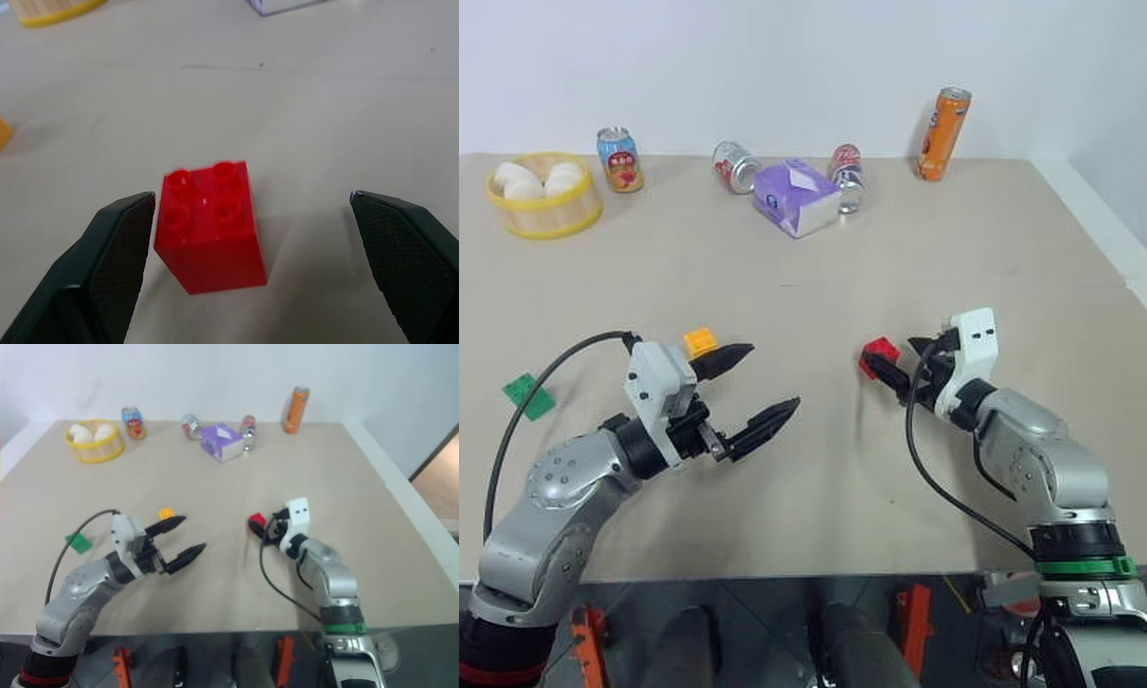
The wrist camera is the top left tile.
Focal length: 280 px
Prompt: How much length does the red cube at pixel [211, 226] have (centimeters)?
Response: 4.4 cm.

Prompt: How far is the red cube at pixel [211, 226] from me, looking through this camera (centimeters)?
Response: 8.5 cm.

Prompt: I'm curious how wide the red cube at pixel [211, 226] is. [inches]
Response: 1.2 in.

